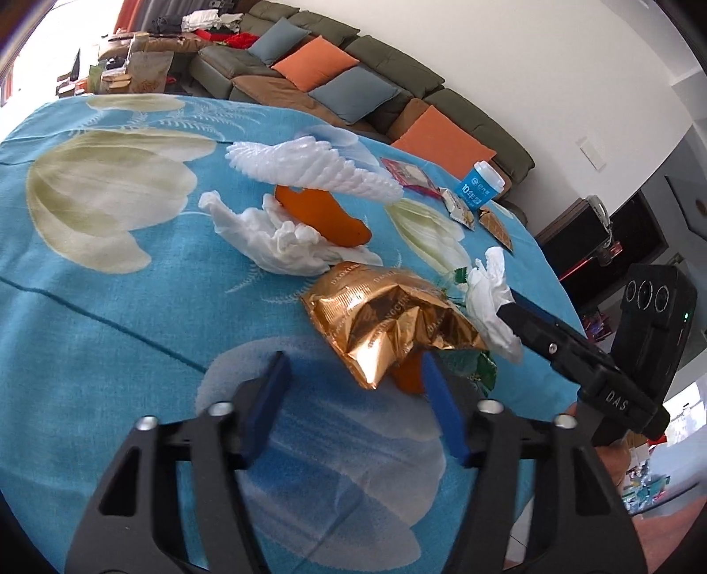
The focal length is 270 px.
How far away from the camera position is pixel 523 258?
1.375 ft

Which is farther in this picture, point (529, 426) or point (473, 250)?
point (473, 250)

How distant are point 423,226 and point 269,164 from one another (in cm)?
18.6

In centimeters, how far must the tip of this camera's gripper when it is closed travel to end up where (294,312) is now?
3.8

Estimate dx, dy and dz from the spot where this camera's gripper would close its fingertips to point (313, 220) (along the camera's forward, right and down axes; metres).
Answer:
(0.034, -0.026, -0.074)

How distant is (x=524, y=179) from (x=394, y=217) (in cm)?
154.8

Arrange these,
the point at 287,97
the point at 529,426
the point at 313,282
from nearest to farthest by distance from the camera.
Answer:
the point at 529,426 < the point at 313,282 < the point at 287,97

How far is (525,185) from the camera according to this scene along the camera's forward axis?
1.324 m

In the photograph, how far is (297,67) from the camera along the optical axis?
1.266 meters

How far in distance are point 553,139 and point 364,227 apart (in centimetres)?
166.1

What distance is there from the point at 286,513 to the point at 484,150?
55.06 inches

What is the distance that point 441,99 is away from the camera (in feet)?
4.031

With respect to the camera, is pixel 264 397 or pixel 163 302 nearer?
pixel 264 397

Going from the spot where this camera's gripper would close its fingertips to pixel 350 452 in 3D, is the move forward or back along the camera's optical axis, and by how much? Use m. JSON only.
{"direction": "back", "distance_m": 0.022}

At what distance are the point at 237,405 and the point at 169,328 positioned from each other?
5.3 centimetres

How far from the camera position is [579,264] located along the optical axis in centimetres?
112.2

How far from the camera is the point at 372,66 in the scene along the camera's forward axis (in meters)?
1.281

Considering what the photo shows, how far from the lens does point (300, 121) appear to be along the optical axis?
26.1 cm

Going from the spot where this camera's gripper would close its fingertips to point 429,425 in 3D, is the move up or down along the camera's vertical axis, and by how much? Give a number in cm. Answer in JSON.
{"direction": "down", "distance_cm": 4.6}

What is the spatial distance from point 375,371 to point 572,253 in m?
1.543

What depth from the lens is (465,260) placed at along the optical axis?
280 mm

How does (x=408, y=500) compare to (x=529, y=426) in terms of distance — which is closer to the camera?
(x=529, y=426)

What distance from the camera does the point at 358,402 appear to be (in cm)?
12.6

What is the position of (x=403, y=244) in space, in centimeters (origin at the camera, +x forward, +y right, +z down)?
(22.4, 3.9, -3.4)

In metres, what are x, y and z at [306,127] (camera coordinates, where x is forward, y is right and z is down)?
(0.260, -0.054, -0.173)

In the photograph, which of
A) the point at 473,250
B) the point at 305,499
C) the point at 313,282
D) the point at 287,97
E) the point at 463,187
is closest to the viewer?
the point at 305,499

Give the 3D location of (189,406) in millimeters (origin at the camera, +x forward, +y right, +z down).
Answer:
(85, -66, 48)
